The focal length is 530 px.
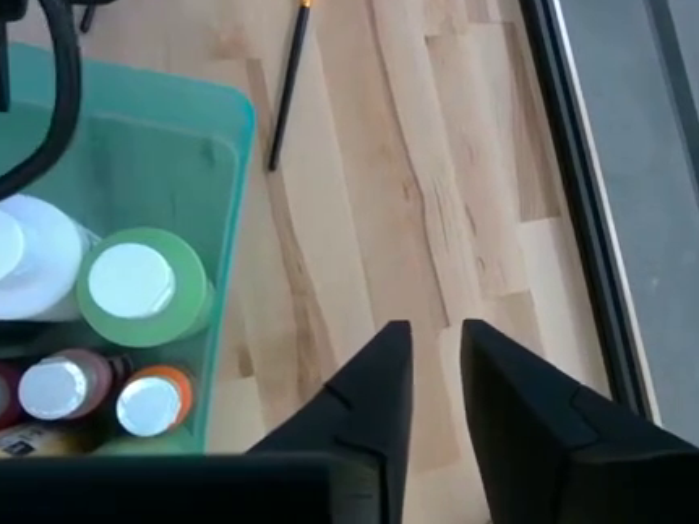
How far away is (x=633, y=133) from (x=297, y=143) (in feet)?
4.68

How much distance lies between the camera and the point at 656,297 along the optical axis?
1.42 m

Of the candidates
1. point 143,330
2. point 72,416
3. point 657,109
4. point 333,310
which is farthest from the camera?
point 657,109

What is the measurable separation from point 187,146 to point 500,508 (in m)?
0.34

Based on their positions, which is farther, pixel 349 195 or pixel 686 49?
pixel 686 49

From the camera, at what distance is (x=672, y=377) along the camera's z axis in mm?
1397

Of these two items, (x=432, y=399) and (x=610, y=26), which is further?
(x=610, y=26)

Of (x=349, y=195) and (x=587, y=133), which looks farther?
(x=587, y=133)

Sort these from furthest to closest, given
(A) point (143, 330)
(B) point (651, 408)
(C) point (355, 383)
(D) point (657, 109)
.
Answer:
(D) point (657, 109)
(B) point (651, 408)
(A) point (143, 330)
(C) point (355, 383)

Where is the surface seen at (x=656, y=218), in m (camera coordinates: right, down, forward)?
(0.890, -0.127, 1.456)

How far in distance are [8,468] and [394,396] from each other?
0.05 meters

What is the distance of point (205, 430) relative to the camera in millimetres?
350

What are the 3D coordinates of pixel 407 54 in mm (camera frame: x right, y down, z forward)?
(47, -165, 416)

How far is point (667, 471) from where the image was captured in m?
0.04

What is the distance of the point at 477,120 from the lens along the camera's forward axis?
421 millimetres

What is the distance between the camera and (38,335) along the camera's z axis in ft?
1.05

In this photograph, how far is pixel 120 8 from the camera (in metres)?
0.38

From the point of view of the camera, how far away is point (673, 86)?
1.54m

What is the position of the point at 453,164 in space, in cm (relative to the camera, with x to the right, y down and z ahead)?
(8.2, -7.7, 41.2)

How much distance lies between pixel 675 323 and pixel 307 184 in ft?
4.70

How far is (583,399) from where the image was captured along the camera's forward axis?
69 millimetres

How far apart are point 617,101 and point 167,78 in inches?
58.40

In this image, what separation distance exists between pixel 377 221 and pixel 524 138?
0.488 feet
